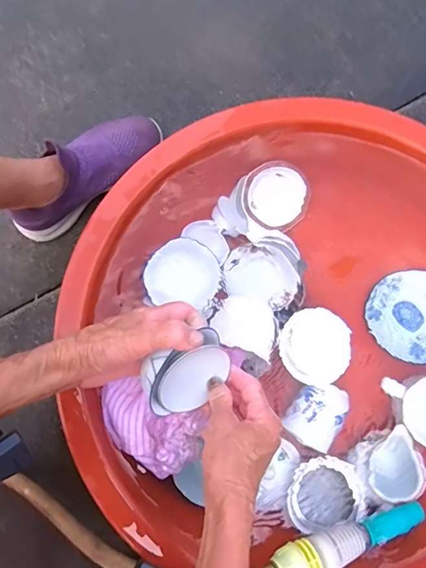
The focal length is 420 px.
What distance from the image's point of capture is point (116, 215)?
0.46 m

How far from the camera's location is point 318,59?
0.68m

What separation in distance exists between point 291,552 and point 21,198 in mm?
492

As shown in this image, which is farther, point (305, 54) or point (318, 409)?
point (305, 54)

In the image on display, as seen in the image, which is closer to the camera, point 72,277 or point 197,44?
point 72,277

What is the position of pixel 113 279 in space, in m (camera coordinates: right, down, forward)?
(-0.110, -0.005, 0.466)

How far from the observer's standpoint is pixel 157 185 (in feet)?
1.56

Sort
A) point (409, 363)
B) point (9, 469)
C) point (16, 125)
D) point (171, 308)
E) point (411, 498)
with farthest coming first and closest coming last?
1. point (16, 125)
2. point (409, 363)
3. point (411, 498)
4. point (171, 308)
5. point (9, 469)

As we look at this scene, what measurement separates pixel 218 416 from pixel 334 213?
0.29 metres

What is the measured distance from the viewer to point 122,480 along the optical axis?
429mm

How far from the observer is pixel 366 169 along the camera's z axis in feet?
1.64

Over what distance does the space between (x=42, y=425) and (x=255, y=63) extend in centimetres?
62.4

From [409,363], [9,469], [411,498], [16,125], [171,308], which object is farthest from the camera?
[16,125]

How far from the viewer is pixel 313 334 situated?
1.654 ft

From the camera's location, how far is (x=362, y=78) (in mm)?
678

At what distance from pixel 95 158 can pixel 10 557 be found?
0.53m

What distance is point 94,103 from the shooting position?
26.81 inches

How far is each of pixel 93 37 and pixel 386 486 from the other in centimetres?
75.8

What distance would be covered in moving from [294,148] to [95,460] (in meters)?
0.41

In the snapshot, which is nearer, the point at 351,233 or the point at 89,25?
the point at 351,233

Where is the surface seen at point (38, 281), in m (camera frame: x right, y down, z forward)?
(-0.258, -0.003, 0.626)

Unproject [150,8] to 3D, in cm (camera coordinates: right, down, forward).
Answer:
(-10.1, -44.6, 68.3)

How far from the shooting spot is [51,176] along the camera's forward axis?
53.4 cm
